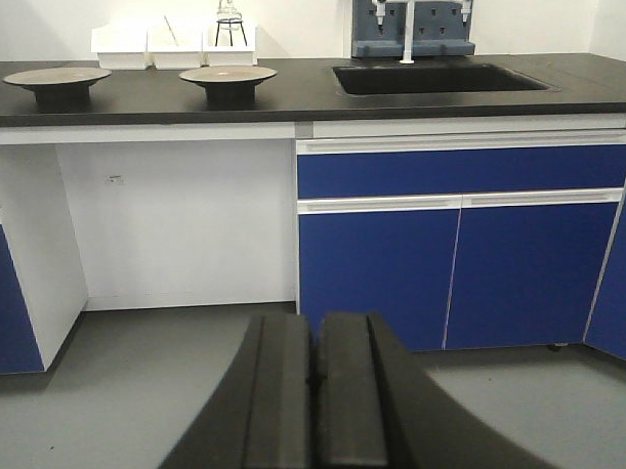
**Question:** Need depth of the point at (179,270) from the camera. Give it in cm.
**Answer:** 164.7cm.

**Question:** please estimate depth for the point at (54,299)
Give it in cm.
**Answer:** 143.4cm.

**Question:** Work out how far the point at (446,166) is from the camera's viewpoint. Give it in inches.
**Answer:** 45.3in.

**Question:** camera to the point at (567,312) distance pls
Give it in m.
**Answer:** 1.347m.

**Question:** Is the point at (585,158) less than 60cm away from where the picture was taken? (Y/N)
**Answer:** N.

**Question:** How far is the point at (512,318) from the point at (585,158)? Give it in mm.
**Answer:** 449mm.

